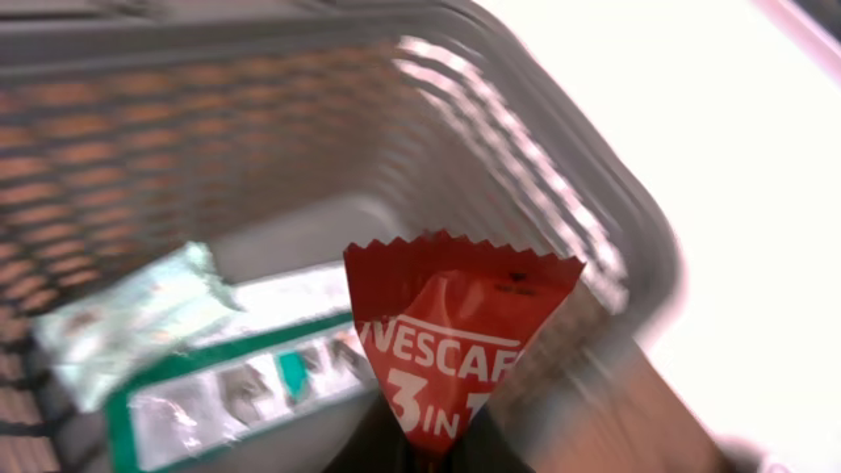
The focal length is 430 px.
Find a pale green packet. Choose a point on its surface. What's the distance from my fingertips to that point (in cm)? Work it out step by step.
Where the fingertips would meet: pixel (419, 387), depth ≈ 9.5 cm
Pale green packet: pixel (112, 333), depth ≈ 32.8 cm
Forward = object depth - fingertip depth = 32.8 - 9.5 = 23.3 cm
Right of the fingertips ≈ -24.1 cm
Down from the fingertips ≈ 4.1 cm
Distance = √(forward² + right² + down²) = √(23.3² + (-24.1)² + 4.1²) = 33.8 cm
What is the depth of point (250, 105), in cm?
32.1
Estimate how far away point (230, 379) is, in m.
0.363
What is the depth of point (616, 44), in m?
0.473
